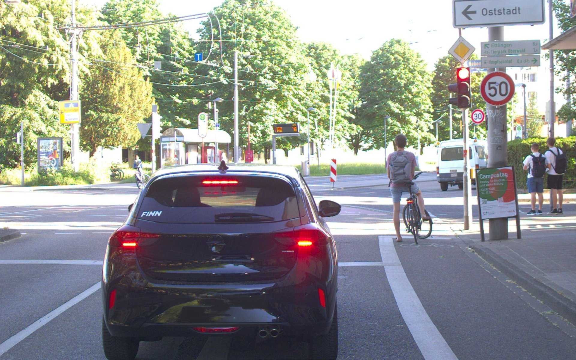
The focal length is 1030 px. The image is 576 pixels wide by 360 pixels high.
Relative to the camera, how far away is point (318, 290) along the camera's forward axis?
22.9ft

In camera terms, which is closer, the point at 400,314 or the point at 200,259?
the point at 200,259

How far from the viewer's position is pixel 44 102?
61.2 meters

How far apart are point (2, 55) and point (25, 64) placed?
64.6 inches

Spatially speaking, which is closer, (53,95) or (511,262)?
(511,262)

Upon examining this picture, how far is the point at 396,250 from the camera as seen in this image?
1640cm

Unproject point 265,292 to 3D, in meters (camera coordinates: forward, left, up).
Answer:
(6.91, 0.14, -0.78)

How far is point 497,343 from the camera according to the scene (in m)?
8.40

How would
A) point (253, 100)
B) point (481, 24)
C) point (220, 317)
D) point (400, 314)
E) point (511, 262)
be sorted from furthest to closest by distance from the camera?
point (253, 100) > point (481, 24) > point (511, 262) > point (400, 314) > point (220, 317)

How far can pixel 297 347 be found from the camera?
7343mm

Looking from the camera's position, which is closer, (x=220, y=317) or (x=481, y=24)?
(x=220, y=317)

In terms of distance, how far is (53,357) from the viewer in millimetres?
7722

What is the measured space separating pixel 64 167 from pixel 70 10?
33.4ft

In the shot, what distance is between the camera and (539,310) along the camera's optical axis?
10.2 metres

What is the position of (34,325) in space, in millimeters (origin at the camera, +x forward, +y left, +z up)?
(9046, 2215, -1308)

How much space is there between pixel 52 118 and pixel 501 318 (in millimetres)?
54722

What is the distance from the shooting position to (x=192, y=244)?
6.95 m

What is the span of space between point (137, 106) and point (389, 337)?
5592 centimetres

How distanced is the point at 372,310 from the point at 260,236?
346 centimetres

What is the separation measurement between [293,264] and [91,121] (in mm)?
49276

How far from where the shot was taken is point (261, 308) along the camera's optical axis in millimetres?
6666

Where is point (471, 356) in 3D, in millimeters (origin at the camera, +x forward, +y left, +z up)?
(7872, -1421, -1372)

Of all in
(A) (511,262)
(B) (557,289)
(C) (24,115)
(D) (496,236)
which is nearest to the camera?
(B) (557,289)
